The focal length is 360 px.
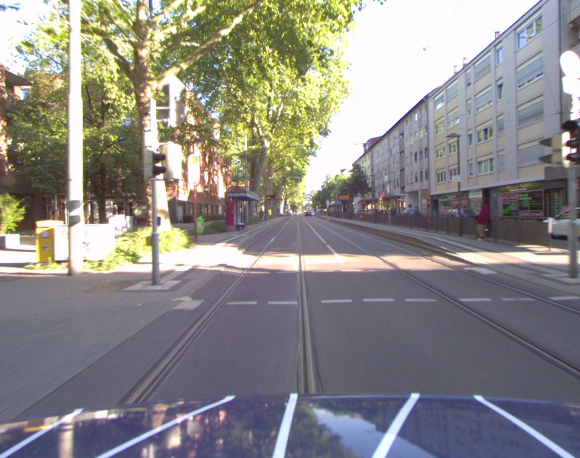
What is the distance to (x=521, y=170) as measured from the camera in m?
25.6

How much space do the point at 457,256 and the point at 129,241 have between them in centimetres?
1084

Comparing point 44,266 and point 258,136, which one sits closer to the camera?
point 44,266

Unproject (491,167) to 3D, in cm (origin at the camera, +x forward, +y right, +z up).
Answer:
(2985, 1706, 523)

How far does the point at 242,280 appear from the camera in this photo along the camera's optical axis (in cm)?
897

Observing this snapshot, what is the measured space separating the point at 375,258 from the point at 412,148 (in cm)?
4246

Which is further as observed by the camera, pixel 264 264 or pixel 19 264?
pixel 19 264

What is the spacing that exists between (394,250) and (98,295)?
34.7ft

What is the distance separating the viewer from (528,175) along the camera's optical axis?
24934mm

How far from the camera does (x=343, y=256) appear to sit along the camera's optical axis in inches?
495

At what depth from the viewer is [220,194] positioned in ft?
249

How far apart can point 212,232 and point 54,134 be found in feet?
52.9

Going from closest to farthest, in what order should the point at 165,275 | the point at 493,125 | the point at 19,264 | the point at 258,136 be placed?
the point at 165,275 → the point at 19,264 → the point at 493,125 → the point at 258,136

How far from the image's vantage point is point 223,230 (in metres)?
23.8

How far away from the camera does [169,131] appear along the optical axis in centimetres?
755

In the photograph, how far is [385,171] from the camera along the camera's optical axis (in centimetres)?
6659

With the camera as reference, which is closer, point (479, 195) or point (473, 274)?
point (473, 274)

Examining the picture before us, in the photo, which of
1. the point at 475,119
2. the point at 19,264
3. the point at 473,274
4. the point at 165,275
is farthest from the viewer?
the point at 475,119

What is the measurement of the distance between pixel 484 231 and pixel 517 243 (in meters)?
1.72

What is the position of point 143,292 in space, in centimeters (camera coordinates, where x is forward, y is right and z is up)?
(761, -306, -132)

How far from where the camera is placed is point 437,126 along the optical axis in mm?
41069

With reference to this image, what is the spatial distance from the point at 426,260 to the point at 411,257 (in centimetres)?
105

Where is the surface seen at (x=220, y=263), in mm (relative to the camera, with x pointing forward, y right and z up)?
(10928, -2062, -1025)
